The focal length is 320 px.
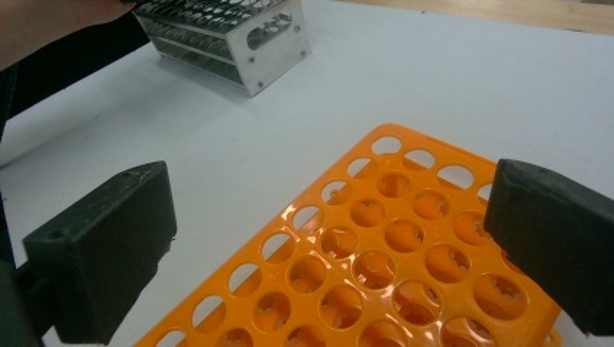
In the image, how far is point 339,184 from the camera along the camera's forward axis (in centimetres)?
18.9

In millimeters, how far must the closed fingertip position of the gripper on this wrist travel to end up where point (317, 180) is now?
74

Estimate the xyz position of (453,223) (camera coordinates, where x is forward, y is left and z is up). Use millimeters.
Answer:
(149, -70, -24)

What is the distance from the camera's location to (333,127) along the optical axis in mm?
289

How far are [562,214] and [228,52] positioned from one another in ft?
1.062

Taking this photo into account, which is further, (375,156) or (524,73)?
(524,73)

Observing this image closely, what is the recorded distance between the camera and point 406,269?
139 mm

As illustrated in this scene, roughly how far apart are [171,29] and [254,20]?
149 mm

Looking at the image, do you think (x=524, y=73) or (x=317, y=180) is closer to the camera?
(x=317, y=180)

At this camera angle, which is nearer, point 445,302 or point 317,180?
point 445,302

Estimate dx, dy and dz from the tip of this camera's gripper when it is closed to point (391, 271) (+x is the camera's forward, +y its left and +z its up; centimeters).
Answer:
(3.1, -3.0, -3.8)

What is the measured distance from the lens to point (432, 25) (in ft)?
1.202

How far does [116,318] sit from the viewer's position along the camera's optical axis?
6.5 centimetres

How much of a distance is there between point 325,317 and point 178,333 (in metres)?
0.081

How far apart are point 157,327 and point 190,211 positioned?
0.121 m

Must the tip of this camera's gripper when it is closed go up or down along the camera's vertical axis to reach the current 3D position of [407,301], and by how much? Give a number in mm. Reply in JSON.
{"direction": "down", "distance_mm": 48}

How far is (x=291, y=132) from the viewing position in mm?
299

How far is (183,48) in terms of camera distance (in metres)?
0.417

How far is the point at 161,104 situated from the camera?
392mm

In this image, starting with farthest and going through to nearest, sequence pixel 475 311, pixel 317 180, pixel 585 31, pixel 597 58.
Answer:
pixel 585 31
pixel 597 58
pixel 317 180
pixel 475 311

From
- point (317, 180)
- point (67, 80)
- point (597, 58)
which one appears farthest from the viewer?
point (67, 80)

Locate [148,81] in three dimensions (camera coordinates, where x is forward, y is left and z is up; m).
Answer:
(0.444, 0.224, 0.130)

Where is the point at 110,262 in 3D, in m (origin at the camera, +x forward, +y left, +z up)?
(0.063, 0.040, -0.018)

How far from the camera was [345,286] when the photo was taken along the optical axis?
0.142m

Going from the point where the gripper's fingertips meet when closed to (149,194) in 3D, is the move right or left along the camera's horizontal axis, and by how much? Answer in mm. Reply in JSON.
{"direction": "left", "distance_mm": 47}

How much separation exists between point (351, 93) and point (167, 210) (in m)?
0.262

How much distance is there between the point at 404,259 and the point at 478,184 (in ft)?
0.187
